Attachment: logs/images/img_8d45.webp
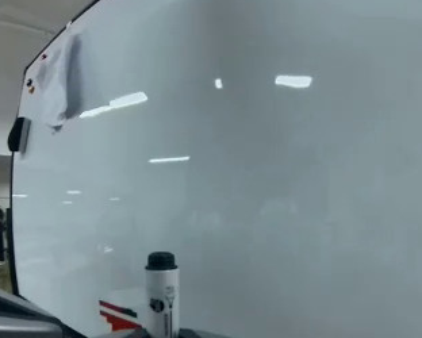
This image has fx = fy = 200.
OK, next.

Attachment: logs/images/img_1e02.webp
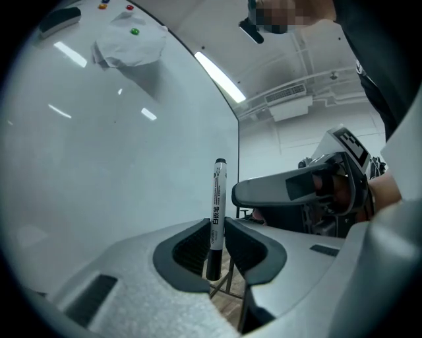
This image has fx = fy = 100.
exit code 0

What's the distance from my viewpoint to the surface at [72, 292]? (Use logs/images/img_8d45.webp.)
It's about 310 mm away.
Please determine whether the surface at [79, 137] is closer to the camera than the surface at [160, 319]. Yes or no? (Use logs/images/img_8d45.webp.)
no
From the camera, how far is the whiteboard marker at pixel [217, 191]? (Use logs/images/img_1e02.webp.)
118 mm, roughly.
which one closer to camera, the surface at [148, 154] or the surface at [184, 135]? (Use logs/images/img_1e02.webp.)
The surface at [148, 154] is closer.
